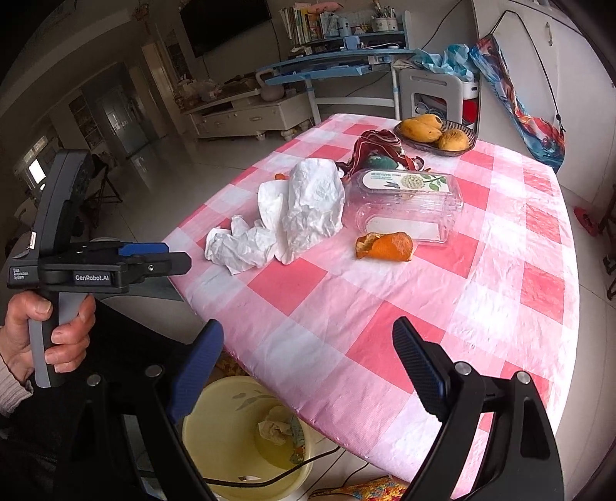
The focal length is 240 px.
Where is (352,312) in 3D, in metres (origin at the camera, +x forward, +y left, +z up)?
(0.183, -0.035, -0.043)

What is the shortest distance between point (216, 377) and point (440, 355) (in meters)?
0.54

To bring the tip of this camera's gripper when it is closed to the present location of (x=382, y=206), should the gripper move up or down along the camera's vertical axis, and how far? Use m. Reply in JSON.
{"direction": "up", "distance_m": 0.081}

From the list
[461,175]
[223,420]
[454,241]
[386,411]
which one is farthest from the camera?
[223,420]

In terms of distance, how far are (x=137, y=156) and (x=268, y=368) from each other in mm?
4663

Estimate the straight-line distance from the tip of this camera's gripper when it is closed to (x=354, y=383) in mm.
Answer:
61

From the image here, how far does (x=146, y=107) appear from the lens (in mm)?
2864

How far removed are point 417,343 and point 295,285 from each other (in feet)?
0.46

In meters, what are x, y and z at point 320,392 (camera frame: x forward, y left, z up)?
(0.146, -0.008, -0.093)

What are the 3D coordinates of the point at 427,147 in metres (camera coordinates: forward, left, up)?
(0.311, -0.188, 0.176)

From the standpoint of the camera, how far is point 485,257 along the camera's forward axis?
18.2 cm

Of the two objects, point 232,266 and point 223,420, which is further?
point 223,420

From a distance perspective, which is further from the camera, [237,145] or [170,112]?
[170,112]

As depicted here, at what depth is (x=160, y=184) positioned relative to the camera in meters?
1.81

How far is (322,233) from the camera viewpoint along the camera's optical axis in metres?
0.20

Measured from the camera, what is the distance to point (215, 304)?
21.6 cm

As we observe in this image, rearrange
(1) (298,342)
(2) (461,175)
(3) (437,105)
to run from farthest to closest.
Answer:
(3) (437,105) → (2) (461,175) → (1) (298,342)

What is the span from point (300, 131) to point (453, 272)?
67.87 inches

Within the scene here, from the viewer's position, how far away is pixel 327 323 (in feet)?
0.60

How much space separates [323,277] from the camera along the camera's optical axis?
0.698 ft

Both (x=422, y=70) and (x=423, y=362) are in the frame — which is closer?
(x=423, y=362)

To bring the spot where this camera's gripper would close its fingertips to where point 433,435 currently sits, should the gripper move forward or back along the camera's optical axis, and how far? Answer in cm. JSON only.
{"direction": "back", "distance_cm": 2.5}

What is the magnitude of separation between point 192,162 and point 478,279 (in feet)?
7.57

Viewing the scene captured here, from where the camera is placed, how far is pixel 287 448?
1.388 ft

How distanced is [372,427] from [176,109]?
14.323 feet

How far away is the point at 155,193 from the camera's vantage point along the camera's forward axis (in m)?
1.70

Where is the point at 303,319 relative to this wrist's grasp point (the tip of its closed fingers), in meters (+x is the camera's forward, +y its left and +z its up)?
(0.059, 0.005, -0.013)
